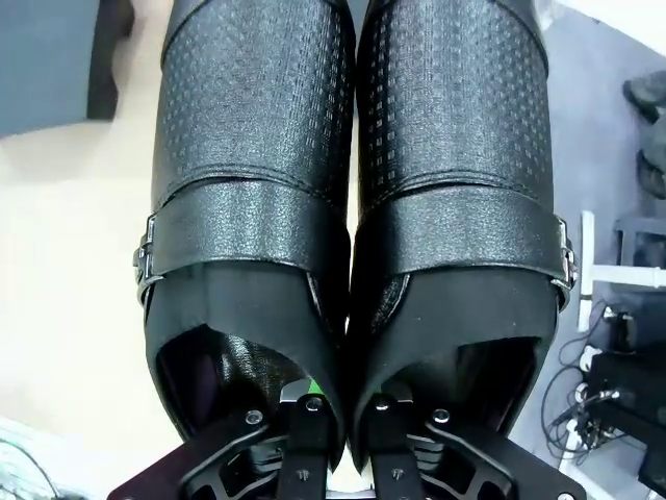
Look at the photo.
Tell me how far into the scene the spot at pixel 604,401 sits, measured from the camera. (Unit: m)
~1.056 meters
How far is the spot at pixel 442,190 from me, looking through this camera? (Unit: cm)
~10.1 centimeters
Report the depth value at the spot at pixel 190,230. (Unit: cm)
~10.0 centimeters
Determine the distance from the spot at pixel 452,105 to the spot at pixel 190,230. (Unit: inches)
~3.3 inches
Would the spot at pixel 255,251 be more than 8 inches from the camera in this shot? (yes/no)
no
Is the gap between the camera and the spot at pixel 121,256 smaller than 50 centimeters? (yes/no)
yes
